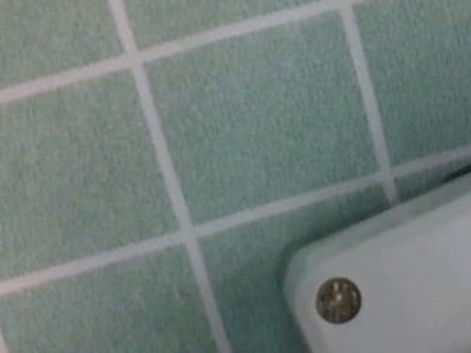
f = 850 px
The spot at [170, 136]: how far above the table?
Its height is 0 mm.
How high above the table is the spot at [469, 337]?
Its height is 65 mm.
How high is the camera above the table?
The camera is at 193 mm.
